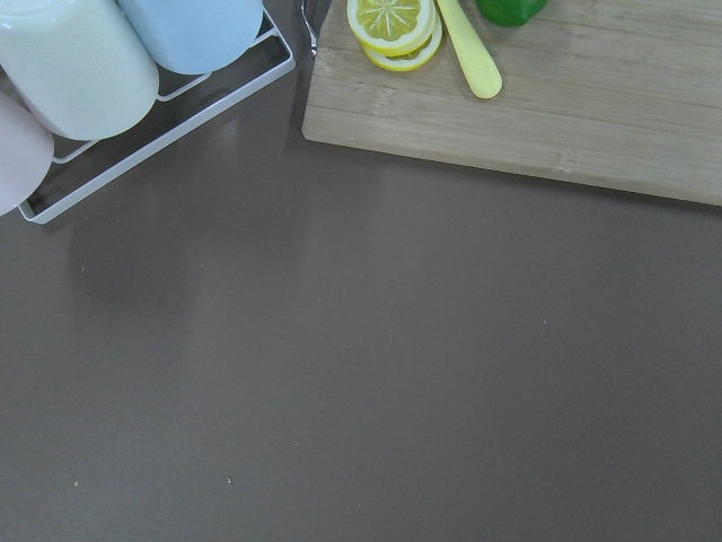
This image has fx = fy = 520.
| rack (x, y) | (x=172, y=146) |
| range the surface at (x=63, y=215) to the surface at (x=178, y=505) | 23 cm |
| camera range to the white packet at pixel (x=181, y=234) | no white packet in view |
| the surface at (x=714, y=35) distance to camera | 37 cm |
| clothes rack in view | no |
